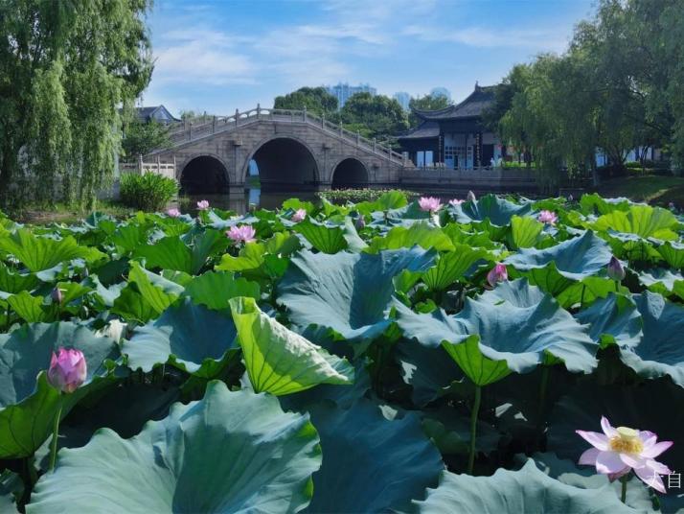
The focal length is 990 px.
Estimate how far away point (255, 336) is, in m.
2.365
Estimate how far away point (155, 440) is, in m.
2.351
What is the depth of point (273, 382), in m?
2.370
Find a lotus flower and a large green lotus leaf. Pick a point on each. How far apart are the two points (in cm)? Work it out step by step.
Lotus flower: pixel (626, 454), depth ≈ 234.2 cm
Large green lotus leaf: pixel (504, 333), depth ≈ 239.7 cm
Difference across the image ≈ 39.7 cm
Depth difference = 239.7 - 234.2 = 5.5 cm
Straight-line distance = √(difference across the image² + depth difference²) = √(39.7² + 5.5²) = 40.1 cm
